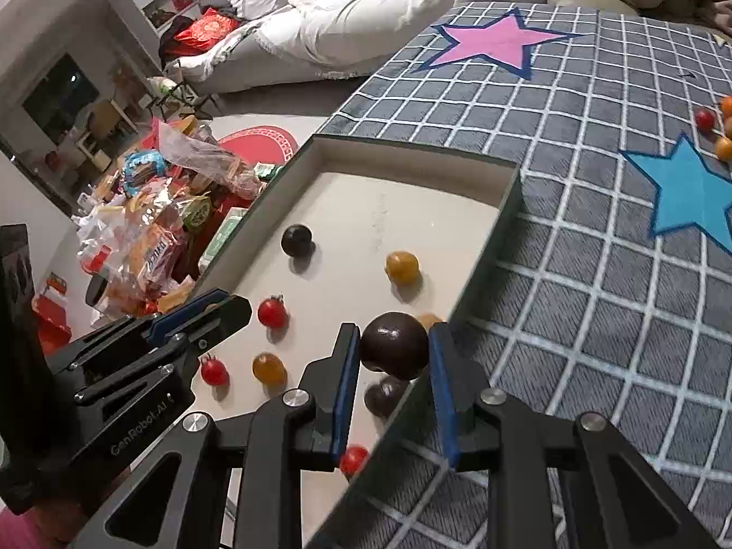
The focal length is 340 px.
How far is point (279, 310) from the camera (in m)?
0.23
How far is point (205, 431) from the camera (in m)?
0.06
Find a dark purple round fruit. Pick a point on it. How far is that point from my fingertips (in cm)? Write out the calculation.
Where the fingertips would meet: at (395, 342), depth ~ 12.9 cm
Dark purple round fruit: at (395, 339), depth ~ 11.6 cm
Forward = object depth - fingertip depth = 11.6 - 12.9 = -1.3 cm
Right of the fingertips ~ 0.0 cm
Down from the fingertips ~ -0.5 cm
Total distance = sqrt(forward**2 + right**2 + down**2) = sqrt((-1.3)**2 + 0.0**2 + (-0.5)**2) = 1.4 cm
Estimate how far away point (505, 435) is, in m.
0.06
